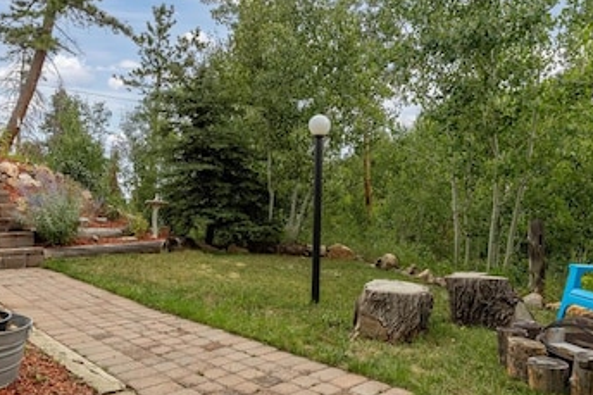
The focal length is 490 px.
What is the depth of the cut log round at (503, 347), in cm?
321.2
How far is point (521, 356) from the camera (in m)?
2.910
